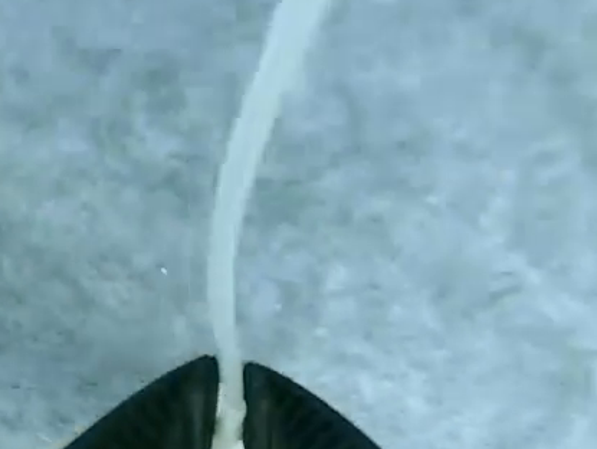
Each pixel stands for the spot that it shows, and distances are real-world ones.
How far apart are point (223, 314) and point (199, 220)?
2.1cm

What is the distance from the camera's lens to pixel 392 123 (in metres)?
0.102

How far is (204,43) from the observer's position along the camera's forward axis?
0.328 ft

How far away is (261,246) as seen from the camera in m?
0.120

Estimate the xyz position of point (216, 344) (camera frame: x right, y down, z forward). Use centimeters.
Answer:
(-1.7, 2.5, 13.4)

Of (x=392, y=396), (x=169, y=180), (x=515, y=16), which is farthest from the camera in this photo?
(x=392, y=396)

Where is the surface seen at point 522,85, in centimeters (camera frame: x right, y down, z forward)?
(3.2, -2.0, 9.6)

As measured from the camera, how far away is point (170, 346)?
139mm

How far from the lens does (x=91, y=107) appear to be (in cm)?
10.9

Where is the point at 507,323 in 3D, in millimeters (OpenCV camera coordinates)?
(38, 18, 121)

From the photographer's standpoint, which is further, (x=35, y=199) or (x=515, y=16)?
(x=35, y=199)

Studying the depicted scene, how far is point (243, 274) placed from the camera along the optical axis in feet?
0.407

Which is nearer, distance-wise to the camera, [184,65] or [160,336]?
[184,65]

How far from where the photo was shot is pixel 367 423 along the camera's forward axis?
142 millimetres

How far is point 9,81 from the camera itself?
0.359 ft

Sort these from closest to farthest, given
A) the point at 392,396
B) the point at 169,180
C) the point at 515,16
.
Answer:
1. the point at 515,16
2. the point at 169,180
3. the point at 392,396

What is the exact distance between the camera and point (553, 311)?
118 millimetres

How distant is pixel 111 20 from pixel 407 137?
49 millimetres

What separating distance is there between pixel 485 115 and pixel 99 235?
0.241 feet

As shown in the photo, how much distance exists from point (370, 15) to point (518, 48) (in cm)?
2.1

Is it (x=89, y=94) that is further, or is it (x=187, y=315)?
(x=187, y=315)

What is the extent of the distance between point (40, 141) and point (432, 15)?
7.0cm

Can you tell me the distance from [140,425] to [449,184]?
63 millimetres
